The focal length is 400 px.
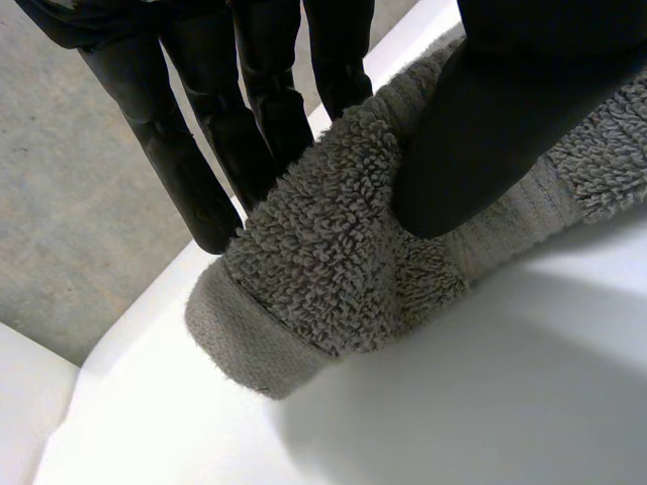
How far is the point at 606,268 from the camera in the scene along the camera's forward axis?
102 mm

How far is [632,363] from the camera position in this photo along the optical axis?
0.083 metres

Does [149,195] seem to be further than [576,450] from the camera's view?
Yes

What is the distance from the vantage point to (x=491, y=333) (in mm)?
111

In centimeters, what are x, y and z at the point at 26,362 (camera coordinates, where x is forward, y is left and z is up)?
(41.1, 31.1, -12.2)

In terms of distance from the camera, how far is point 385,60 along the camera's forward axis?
470 mm

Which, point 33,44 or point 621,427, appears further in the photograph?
point 33,44

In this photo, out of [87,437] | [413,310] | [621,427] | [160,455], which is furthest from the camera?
[87,437]

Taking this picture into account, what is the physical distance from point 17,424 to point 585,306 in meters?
0.414

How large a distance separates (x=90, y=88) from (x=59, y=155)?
8.5cm

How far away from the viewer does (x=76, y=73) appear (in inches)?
17.60

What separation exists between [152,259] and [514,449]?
1.647ft

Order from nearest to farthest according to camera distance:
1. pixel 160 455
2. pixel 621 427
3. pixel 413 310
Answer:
pixel 621 427 → pixel 413 310 → pixel 160 455

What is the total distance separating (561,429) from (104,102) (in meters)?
0.532

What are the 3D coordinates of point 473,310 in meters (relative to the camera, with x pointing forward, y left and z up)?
(0.120, -0.045, -0.020)

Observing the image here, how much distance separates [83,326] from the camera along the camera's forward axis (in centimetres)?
49.1

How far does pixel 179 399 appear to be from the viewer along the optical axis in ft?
0.714

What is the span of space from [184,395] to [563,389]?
0.191m

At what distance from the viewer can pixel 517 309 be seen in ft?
0.364

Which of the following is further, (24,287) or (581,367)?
(24,287)

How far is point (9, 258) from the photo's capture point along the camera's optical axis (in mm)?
449

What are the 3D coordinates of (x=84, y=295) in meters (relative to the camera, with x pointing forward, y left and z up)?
(0.486, 0.296, -0.061)
